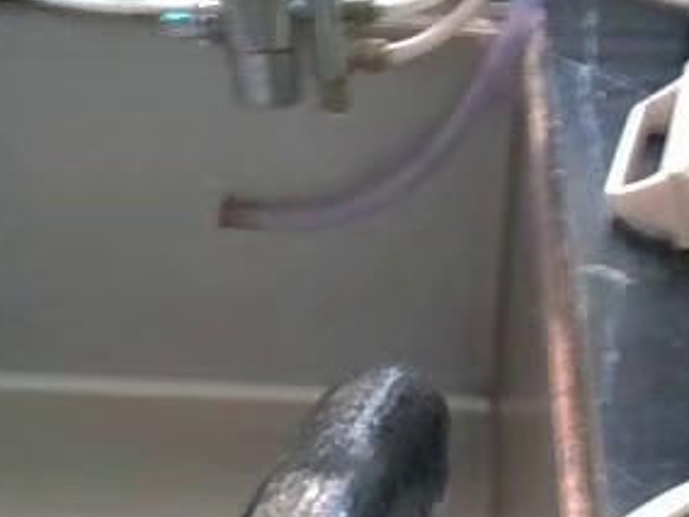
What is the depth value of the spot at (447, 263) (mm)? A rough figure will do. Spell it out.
four hundred ninety-three millimetres
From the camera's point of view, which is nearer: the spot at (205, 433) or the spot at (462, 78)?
the spot at (462, 78)
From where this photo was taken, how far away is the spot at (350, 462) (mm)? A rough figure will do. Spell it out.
seventy-six millimetres
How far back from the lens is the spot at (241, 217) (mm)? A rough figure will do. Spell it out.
four hundred ninety-nine millimetres
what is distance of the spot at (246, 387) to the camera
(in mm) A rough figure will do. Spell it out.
five hundred sixty-one millimetres
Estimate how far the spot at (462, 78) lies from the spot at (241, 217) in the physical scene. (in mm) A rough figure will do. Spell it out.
one hundred thirty-three millimetres
